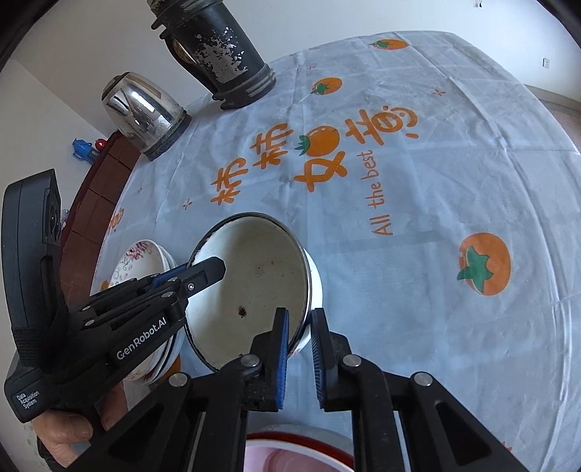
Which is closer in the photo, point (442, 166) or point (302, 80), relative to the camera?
point (442, 166)

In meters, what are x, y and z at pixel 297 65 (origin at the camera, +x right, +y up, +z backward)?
(0.013, 0.384, -0.422)

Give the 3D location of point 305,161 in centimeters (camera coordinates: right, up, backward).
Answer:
(1.8, 8.7, -26.4)

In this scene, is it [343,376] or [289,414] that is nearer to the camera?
[343,376]

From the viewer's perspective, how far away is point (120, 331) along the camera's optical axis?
74 millimetres

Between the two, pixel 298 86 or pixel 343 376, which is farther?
pixel 298 86

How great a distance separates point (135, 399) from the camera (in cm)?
22.1

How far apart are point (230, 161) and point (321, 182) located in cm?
16.2

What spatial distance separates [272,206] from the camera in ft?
0.836

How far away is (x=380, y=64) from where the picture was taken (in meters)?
0.313

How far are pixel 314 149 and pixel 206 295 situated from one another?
20.2 cm

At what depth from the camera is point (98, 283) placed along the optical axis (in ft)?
1.310

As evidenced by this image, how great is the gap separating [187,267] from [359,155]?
203 mm

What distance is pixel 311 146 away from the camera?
0.273m

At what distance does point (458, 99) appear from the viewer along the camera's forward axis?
0.710ft

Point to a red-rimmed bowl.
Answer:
(298, 460)

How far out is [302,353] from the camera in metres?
0.172

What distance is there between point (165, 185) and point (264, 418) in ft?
1.373
